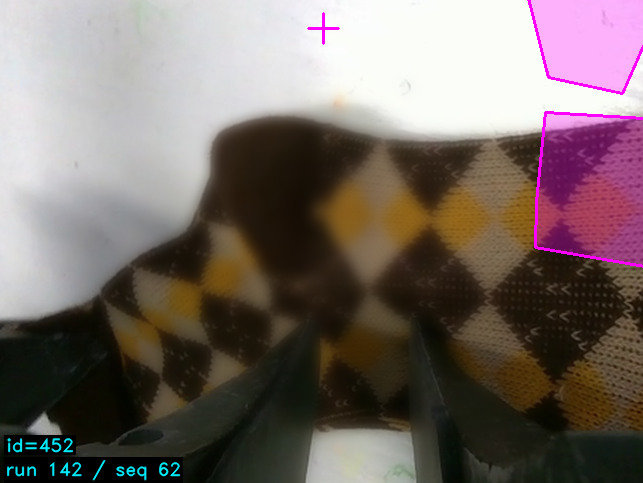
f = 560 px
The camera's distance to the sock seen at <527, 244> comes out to 122 mm.
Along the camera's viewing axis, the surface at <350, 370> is 156 mm out.
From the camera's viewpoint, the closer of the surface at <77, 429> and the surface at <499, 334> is the surface at <499, 334>.
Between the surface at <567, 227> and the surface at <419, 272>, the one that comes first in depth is the surface at <567, 227>.
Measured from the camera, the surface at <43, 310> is 264 mm away.
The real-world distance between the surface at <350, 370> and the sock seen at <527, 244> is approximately 63 mm.
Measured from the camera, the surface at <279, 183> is 159 mm away.
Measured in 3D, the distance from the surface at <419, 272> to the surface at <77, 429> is 159 mm.
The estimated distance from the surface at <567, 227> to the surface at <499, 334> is 29 mm.
